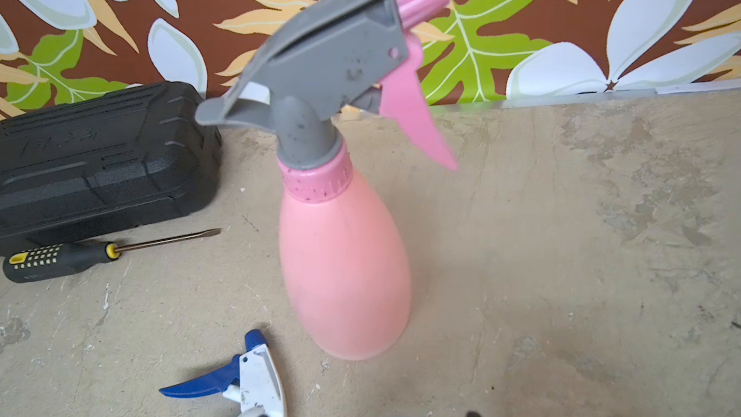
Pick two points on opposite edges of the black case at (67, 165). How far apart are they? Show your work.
Real size ≈ 14.2 cm
Edge pixels: (54, 107), (85, 237)
Size in the image = √((85 - 54)² + (237 - 107)²) = 134 px
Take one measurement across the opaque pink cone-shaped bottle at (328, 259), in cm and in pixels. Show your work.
Real size ≈ 6.6 cm
Edge pixels: (283, 273), (400, 238)
Size in the image = √((400 - 283)² + (273 - 238)²) = 122 px
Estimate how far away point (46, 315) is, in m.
0.292
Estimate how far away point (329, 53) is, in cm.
9.8
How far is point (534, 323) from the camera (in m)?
0.235
